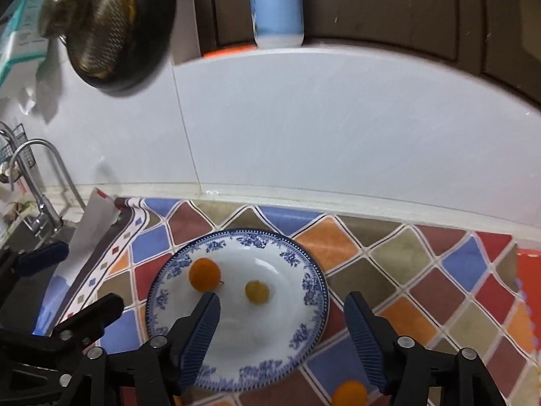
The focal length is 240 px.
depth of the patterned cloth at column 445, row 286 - 10.1 inches
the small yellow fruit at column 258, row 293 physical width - 1.1 inches
